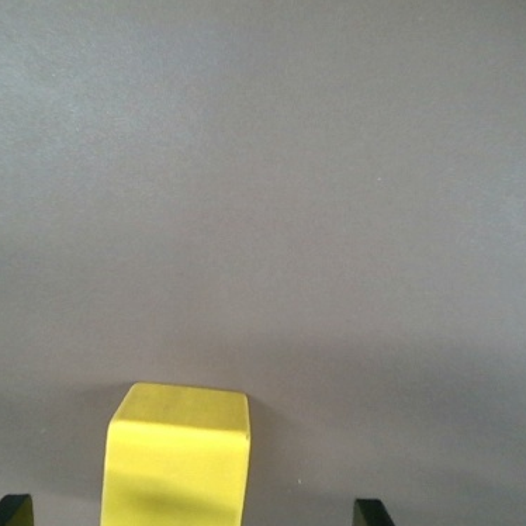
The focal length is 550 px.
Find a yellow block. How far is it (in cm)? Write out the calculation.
Pixel: (179, 439)
Edges: (106, 464), (246, 478)
Size in the image = √((246 - 106)² + (478 - 464)²) = 141 px
Real size ≈ 4.8 cm
Depth = focal length · real size / size in the image = 550 · 4.8 / 141 = 18.7 cm
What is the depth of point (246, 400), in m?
0.225
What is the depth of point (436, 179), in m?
0.215
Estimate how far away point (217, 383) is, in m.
0.230
